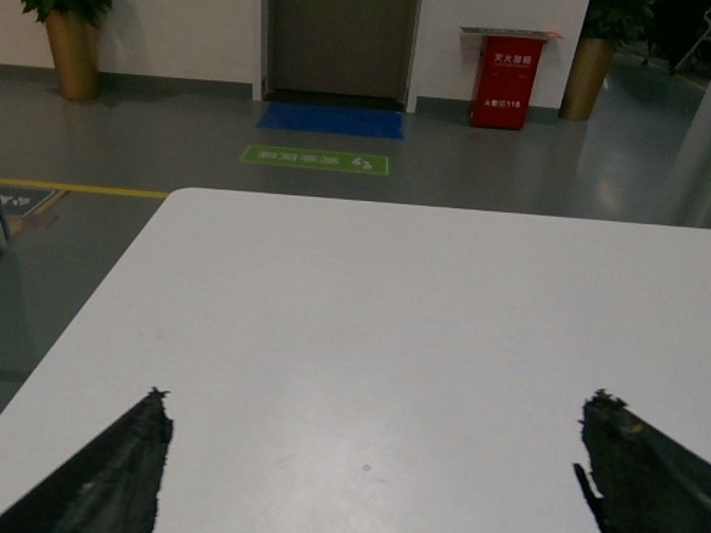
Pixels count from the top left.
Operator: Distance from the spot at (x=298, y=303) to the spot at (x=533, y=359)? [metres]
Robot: They're about 0.209 metres apart.
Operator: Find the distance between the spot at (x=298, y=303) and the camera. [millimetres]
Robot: Depth: 524 millimetres.
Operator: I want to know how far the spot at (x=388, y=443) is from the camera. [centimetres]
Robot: The depth is 37.3 centimetres.
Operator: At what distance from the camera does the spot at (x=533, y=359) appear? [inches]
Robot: About 18.8 inches from the camera.
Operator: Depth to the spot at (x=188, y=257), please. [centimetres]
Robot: About 58.7 centimetres from the camera.
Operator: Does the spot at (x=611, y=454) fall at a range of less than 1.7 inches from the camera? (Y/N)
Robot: N
